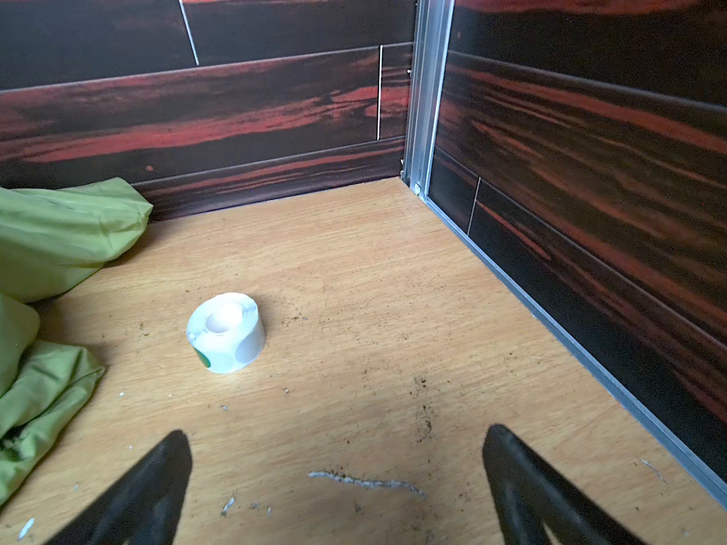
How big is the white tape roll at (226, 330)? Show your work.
Actual span: about 5.9 cm
Opposite edges: (208, 300), (248, 364)
Span in pixels = sqrt((248 - 208)^2 + (364 - 300)^2) = 75 px
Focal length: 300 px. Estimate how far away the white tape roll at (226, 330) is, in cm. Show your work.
Distance from the camera = focal length * actual span / span in pixels = 300 * 5.9 / 75 = 23.6 cm
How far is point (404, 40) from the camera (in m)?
0.391
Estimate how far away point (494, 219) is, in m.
0.357
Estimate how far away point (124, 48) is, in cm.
31.9
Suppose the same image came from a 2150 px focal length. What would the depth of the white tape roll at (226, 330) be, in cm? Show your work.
Distance from the camera = focal length * actual span / span in pixels = 2150 * 5.9 / 75 = 169.1 cm
